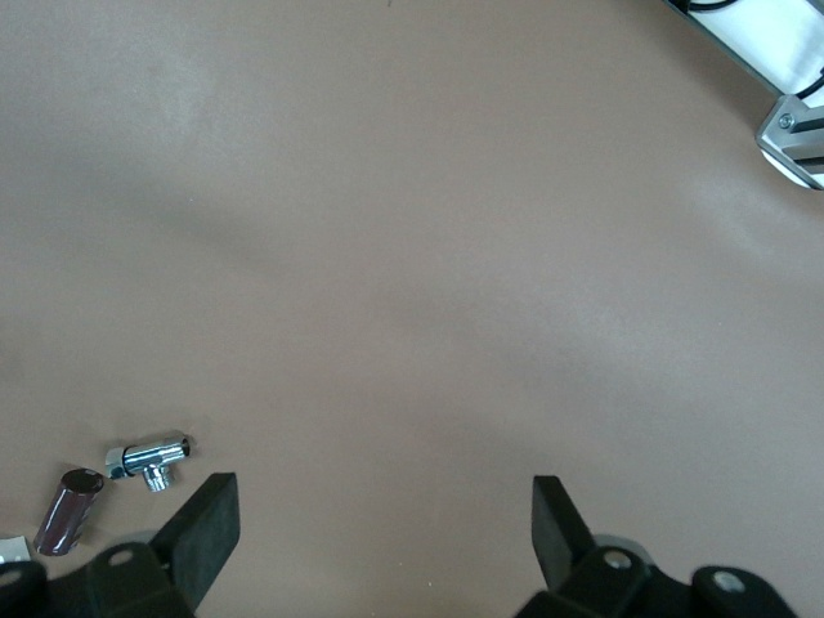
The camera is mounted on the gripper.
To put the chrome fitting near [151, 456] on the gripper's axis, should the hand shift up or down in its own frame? down
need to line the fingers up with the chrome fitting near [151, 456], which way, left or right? left
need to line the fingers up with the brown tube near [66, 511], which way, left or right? left
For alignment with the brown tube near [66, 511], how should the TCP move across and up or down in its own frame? 25.9 centimeters to the left, then 10.8 centimeters down
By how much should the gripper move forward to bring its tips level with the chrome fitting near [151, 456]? 21.4 centimeters
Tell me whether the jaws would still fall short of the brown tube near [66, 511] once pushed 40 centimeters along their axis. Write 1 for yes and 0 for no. 0
